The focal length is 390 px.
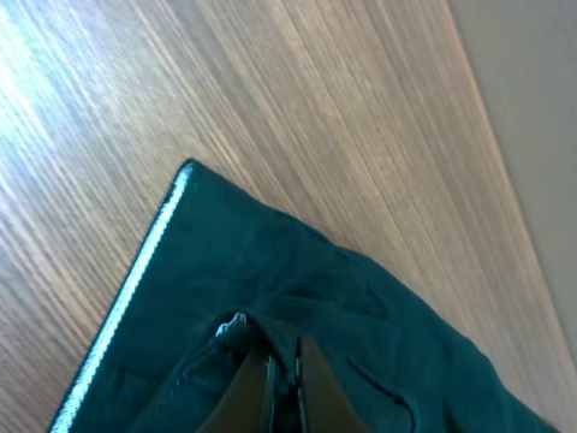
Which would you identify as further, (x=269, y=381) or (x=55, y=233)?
(x=55, y=233)

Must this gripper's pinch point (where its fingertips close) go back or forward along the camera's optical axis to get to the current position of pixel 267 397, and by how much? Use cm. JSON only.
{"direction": "back", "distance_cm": 2.6}

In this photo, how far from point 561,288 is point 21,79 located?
0.501 meters

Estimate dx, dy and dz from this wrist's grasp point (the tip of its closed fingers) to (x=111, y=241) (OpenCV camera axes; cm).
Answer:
(-8.1, -2.3, 8.4)

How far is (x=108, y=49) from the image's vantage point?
0.609 ft

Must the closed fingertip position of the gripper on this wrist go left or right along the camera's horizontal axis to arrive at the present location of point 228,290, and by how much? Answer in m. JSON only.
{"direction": "left", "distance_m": 0.030}

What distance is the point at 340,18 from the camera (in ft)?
0.921

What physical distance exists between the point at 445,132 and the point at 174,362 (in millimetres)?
290

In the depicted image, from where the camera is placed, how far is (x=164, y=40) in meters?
0.202

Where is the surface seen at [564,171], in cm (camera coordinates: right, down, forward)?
(25.1, -4.1, 35.1)

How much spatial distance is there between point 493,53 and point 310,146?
21.1 centimetres

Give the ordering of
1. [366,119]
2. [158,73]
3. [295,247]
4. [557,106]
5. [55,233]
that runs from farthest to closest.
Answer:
1. [557,106]
2. [366,119]
3. [295,247]
4. [158,73]
5. [55,233]

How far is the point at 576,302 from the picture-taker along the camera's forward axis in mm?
415

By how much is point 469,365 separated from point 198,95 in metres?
0.305

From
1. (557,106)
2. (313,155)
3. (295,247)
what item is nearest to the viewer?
(295,247)

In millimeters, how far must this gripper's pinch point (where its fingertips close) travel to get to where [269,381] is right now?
22

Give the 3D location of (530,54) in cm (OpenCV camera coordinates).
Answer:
(20.1, -13.4, 32.1)

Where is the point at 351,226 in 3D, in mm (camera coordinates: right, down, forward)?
(43, 7, 269)

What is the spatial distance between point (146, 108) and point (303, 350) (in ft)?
0.515

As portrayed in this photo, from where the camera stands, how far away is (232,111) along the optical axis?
22.3 centimetres

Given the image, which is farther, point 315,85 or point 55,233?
point 315,85

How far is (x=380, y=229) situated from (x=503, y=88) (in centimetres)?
18.9

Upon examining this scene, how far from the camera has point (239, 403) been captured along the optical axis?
62mm

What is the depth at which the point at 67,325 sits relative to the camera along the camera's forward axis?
167 millimetres

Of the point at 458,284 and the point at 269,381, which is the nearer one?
the point at 269,381

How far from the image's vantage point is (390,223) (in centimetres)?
29.3

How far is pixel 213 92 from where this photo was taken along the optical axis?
216 mm
